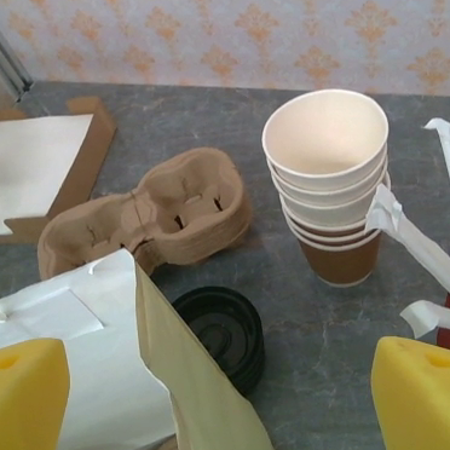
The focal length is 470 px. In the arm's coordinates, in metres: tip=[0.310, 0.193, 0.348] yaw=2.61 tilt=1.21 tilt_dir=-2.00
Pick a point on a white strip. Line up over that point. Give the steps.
White strip: pixel (448, 131)
Where the gripper would land: below the picture
Error right in the picture ≈ 0.114 m
Error up in the picture ≈ 0.192 m
Picture right, in the arm's axes = (cos(yaw), sin(yaw)) = (cos(2.61), sin(2.61)) = (-0.862, 0.507)
Picture up, in the arm's axes = (-sin(yaw), cos(yaw)) = (-0.507, -0.862)
Move = error right × picture right + error up × picture up = 0.114 × (-0.862, 0.507) + 0.192 × (-0.507, -0.862) = (-0.196, -0.108) m
New position = tip + move = (0.310, 0.193) + (-0.196, -0.108) = (0.114, 0.085) m
Distance to move = √((-0.196)² + (-0.108)²) = 0.224 m
Lined up before moving (within 0.02 m)? 0.224 ≥ 0.02, so no
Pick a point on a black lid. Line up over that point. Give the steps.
Black lid: pixel (219, 315)
Where the gripper would land: below the picture
Error right in the picture ≈ -0.080 m
Error up in the picture ≈ 0.161 m
Picture right, in the arm's axes = (cos(yaw), sin(yaw)) = (cos(2.61), sin(2.61)) = (-0.862, 0.507)
Picture up, in the arm's axes = (-sin(yaw), cos(yaw)) = (-0.507, -0.862)
Move = error right × picture right + error up × picture up = -0.080 × (-0.862, 0.507) + 0.161 × (-0.507, -0.862) = (-0.013, -0.179) m
New position = tip + move = (0.310, 0.193) + (-0.013, -0.179) = (0.297, 0.014) m
Distance to move = √((-0.013)² + (-0.179)²) = 0.179 m
Lined up before moving (within 0.02 m)? 0.179 ≥ 0.02, so no
